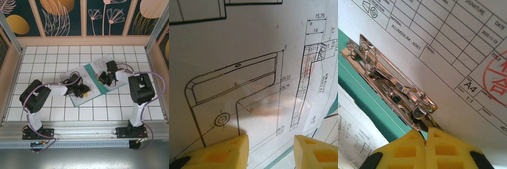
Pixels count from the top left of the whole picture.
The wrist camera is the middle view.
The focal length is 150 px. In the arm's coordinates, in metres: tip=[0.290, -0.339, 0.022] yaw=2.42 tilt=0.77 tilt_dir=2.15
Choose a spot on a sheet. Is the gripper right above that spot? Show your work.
Sheet: pixel (243, 55)
Going straight down, the gripper lands at: (259, 131)
Offset right in the picture ≈ -0.006 m
Offset up in the picture ≈ 0.057 m
Picture right, in the arm's axes = (cos(yaw), sin(yaw)) = (cos(2.42), sin(2.42)) = (-0.751, 0.661)
Picture up, in the arm's axes = (-sin(yaw), cos(yaw)) = (-0.661, -0.751)
Move = offset right · picture right + offset up · picture up = -0.006 · (-0.751, 0.661) + 0.057 · (-0.661, -0.751) = (-0.033, -0.047) m
Target = tip + move = (0.290, -0.339) + (-0.033, -0.047) = (0.257, -0.386) m
Length of the move = √((-0.033)² + (-0.047)²) = 0.057 m
Lined up (within 0.02 m)? 0.057 ≥ 0.02, so no
